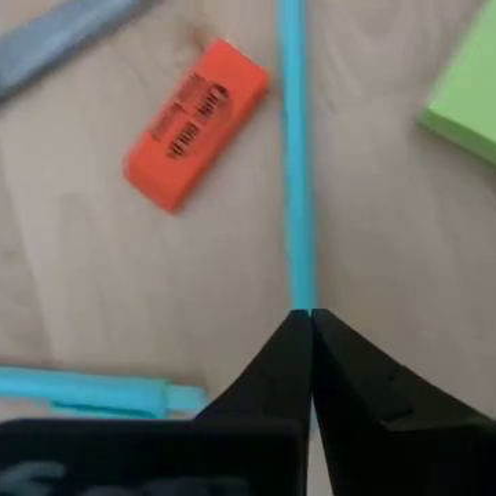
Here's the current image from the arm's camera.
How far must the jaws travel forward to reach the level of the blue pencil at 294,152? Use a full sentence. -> Along the tool axis, the blue pencil at 294,152 sits beyond the tool tip by 1.1 inches.
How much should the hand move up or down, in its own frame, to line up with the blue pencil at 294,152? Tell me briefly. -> It's 1.5 inches up in the gripper's frame.
